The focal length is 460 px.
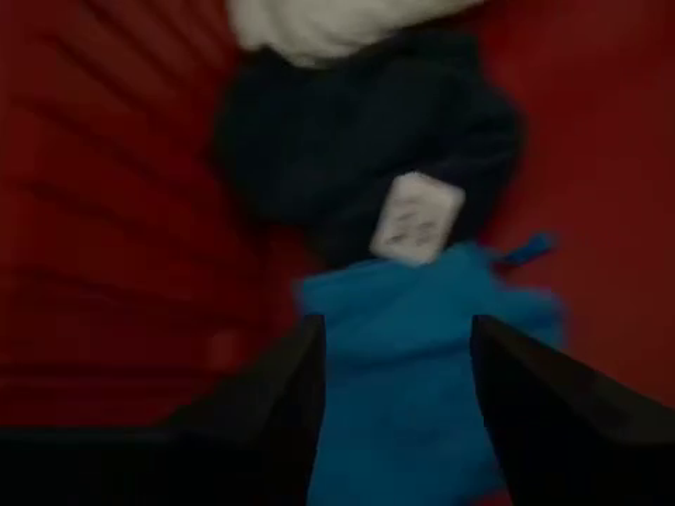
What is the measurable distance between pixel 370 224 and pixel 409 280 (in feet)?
0.14

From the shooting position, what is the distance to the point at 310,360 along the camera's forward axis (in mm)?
86

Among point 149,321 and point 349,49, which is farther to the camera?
point 349,49

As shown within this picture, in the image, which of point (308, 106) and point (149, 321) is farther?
point (308, 106)

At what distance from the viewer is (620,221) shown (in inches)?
10.69

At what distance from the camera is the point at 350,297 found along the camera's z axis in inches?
10.82

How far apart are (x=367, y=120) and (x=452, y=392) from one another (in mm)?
176

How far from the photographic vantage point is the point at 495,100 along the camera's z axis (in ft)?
0.94

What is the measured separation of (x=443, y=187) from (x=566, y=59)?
139 mm

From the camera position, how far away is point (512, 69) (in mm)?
322

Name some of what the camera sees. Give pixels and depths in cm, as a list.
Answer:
- white label (416,218): 27.8 cm

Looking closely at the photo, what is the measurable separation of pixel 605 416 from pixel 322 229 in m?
0.24

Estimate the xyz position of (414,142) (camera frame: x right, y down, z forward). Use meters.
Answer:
(0.048, -0.069, 0.283)

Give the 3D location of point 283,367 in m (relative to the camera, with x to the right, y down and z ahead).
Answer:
(-0.009, 0.019, 0.076)

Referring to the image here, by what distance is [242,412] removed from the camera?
0.06m

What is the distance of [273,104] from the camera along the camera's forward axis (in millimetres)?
318

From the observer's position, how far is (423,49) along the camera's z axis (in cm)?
31.8
